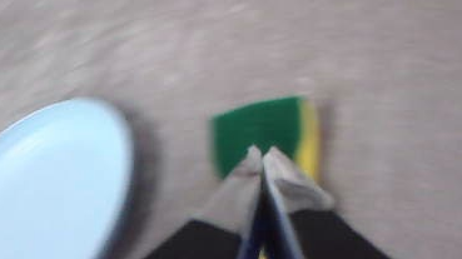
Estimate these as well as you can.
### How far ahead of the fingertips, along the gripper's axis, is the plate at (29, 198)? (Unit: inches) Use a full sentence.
In the gripper's forward direction, the gap from the tips to the plate at (29, 198) measures 11 in.

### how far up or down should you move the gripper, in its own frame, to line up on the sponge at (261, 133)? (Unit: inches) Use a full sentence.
For the arm to point straight at the sponge at (261, 133), its up/down shift in the end effector's frame is 4 in down.

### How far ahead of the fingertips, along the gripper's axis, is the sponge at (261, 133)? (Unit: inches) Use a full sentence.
In the gripper's forward direction, the gap from the tips to the sponge at (261, 133) measures 8 in.

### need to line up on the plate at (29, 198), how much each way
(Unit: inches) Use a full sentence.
Lining up the fingers on the plate at (29, 198) means moving them 7 in to the left and 8 in down.

